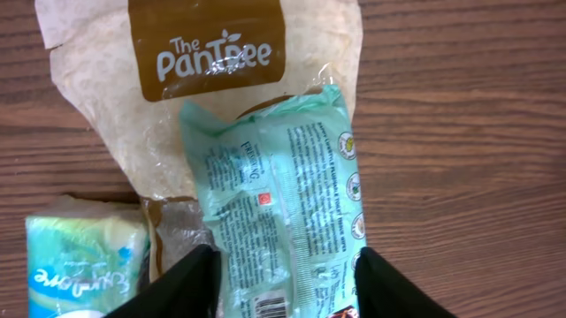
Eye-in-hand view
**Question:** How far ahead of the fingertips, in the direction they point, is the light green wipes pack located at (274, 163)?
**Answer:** 4.1 centimetres

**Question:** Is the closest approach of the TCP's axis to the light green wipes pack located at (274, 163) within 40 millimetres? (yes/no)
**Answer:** Yes

